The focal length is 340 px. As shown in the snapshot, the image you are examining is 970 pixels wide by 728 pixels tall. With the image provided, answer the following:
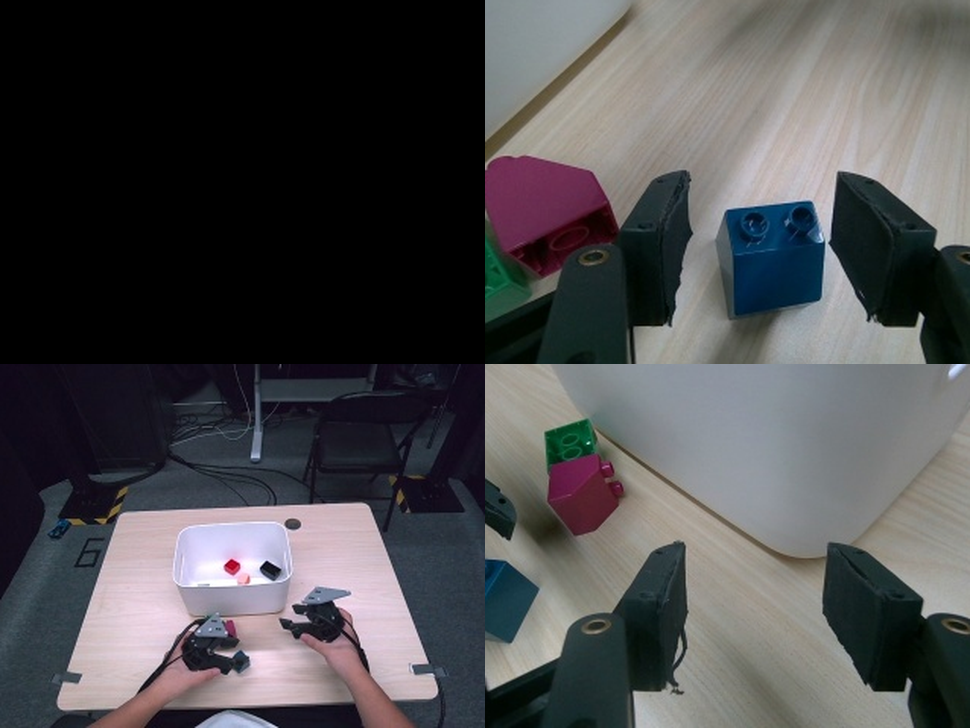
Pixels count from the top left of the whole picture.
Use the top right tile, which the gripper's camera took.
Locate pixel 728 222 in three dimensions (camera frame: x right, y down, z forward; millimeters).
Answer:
(0, 13, 112)

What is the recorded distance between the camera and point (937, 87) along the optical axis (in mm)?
202

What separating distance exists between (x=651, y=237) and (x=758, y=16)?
0.18 metres

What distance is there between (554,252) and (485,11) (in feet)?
0.26

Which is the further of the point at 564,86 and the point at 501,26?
the point at 564,86

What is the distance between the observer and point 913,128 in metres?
0.18

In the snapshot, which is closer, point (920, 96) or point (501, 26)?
point (501, 26)

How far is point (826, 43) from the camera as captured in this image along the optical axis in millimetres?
207

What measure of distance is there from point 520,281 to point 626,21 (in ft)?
0.48

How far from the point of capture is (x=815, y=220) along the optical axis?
0.370 feet

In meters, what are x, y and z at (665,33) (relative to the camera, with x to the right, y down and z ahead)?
(-0.035, -0.083, 0.192)

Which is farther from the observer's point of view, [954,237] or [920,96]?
[920,96]

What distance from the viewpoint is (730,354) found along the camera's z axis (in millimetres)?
119

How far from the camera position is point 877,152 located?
17.2 centimetres

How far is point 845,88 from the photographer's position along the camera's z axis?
190 millimetres

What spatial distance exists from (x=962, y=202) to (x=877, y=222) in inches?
4.70

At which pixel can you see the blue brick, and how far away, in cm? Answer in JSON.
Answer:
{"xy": [775, 257], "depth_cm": 11.0}

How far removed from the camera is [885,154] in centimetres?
17.1
